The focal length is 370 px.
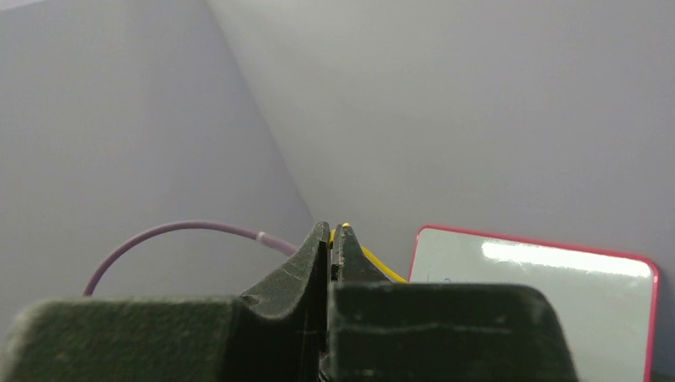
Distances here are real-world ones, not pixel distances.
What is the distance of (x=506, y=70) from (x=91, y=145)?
29.59 inches

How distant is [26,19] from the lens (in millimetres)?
650

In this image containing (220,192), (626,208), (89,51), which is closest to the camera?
(626,208)

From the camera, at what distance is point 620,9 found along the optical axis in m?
0.39

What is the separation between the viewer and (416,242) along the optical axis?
2.662 feet

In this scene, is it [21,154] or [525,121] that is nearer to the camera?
[525,121]

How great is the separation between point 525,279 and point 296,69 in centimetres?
61.5

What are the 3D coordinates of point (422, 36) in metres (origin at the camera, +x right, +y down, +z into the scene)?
(0.132, -0.240, 0.565)

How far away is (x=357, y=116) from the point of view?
760mm

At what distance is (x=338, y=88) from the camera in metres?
0.75

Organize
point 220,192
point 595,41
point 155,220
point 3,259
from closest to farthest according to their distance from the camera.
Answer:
point 595,41, point 3,259, point 155,220, point 220,192

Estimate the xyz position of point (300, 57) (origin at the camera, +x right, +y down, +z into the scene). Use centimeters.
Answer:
(-7.8, -28.0, 77.7)

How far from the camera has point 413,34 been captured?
57.3 centimetres

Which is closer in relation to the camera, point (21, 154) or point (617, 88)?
point (617, 88)

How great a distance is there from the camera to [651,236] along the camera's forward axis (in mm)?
493

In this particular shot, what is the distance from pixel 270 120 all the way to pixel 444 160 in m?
0.51

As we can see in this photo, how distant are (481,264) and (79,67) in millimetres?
845

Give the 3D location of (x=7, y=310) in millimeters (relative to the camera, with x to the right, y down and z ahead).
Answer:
(-576, 209, 664)

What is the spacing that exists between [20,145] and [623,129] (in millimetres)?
935

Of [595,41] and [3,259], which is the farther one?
[3,259]

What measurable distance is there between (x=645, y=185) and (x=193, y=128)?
846 mm

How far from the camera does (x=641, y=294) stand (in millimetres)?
509

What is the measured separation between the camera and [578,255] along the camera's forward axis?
57.7 cm
